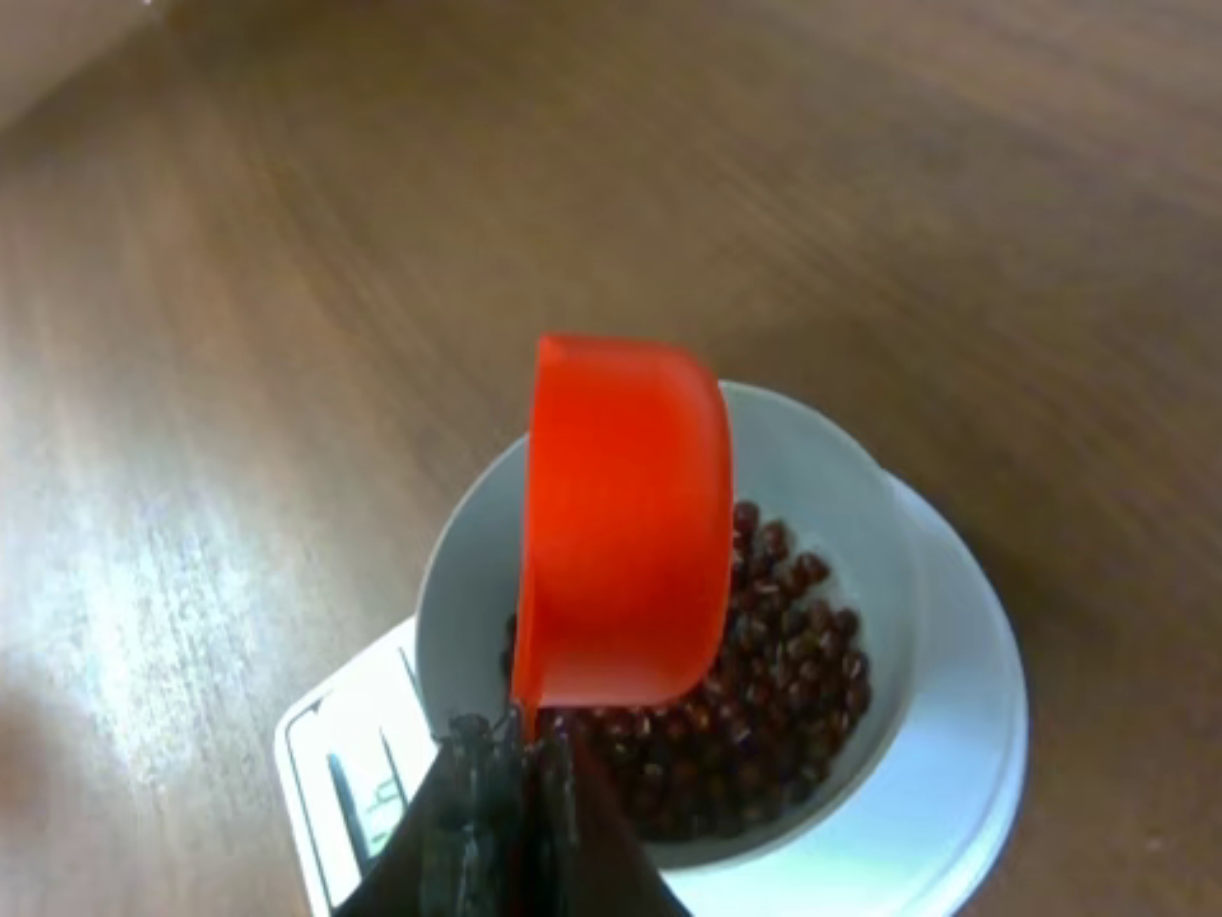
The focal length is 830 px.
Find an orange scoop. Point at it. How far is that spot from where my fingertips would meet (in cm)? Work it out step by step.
Where the fingertips would meet: pixel (525, 761), depth ≈ 9.5 cm
Orange scoop: pixel (627, 500), depth ≈ 9.8 cm
Ahead = object depth - fingertip depth = 9.8 - 9.5 = 0.3 cm
Right of the fingertips ≈ 1.2 cm
Down from the fingertips ≈ -3.0 cm
Distance = √(ahead² + right² + down²) = √(0.3² + 1.2² + (-3.0)²) = 3.2 cm
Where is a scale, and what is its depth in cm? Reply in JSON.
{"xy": [894, 857], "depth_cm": 18.7}
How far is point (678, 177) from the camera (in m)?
0.386
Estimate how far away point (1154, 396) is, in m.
0.253
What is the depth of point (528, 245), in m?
0.402
